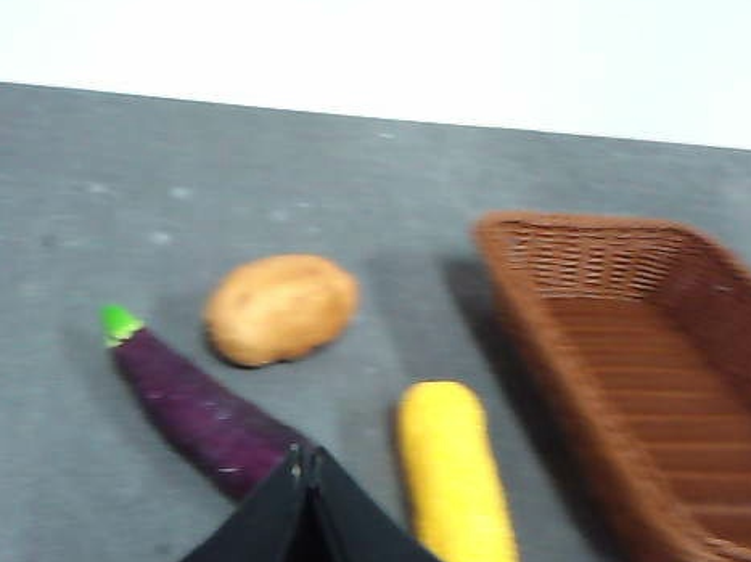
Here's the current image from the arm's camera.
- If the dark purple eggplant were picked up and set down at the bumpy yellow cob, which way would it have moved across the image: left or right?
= right
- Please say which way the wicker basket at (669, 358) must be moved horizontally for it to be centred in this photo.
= left
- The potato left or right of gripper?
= left
